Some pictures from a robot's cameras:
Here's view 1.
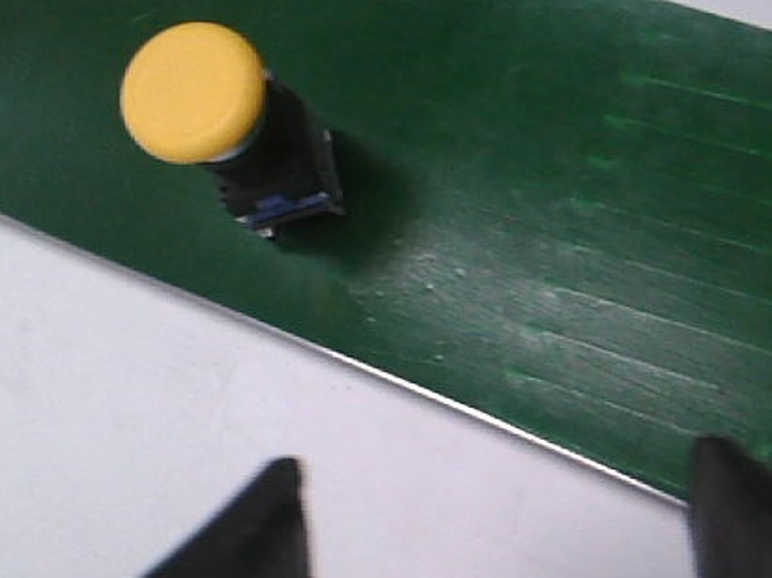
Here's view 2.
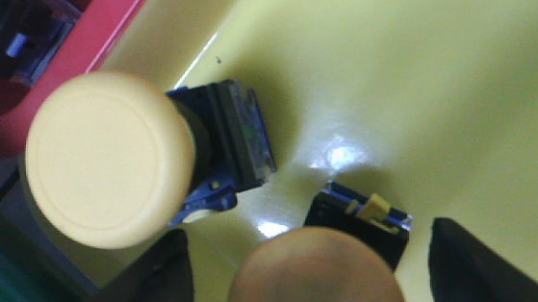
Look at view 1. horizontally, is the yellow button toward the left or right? Left
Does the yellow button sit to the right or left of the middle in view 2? Left
